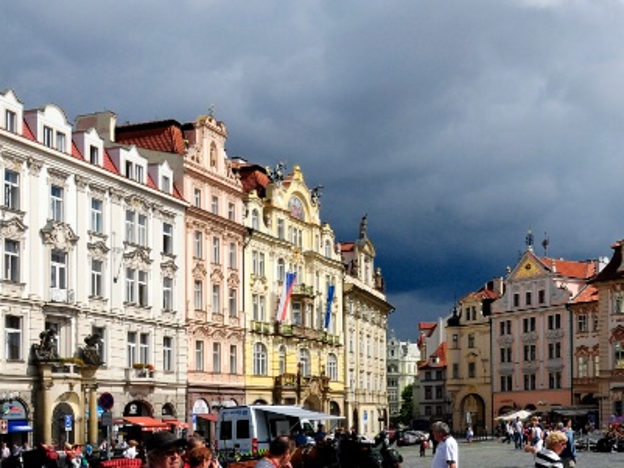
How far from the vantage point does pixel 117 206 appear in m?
56.0

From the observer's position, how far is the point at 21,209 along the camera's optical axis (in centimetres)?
4871

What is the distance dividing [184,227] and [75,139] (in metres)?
9.19

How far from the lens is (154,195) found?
58.7 meters

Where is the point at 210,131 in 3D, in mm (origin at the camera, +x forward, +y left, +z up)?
(65677, 5584, 5686)

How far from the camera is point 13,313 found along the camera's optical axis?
1887 inches

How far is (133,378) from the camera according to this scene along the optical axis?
2184 inches

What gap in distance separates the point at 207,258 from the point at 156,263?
589 cm

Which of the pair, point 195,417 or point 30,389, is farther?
point 195,417

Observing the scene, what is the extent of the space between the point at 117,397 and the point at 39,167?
37.6 feet

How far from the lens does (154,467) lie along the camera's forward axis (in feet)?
25.0

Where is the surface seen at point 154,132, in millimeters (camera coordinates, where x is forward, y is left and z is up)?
(64276, 8475, 5450)

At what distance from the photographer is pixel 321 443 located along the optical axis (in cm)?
1867

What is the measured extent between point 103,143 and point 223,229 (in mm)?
11669

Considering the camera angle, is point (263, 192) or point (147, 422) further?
point (263, 192)

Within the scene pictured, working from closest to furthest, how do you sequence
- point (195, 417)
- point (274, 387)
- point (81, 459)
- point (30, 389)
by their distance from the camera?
point (81, 459)
point (30, 389)
point (195, 417)
point (274, 387)

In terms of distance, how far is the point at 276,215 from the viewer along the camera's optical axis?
73.5 m

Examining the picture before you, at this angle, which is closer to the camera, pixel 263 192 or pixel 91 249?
pixel 91 249

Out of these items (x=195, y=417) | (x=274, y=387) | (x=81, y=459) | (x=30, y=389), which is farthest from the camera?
(x=274, y=387)

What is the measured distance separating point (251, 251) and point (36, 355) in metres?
23.4

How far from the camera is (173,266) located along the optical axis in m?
60.7

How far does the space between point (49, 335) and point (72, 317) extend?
9.99ft

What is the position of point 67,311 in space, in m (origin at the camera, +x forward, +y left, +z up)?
(51.19, 10.56, -3.41)
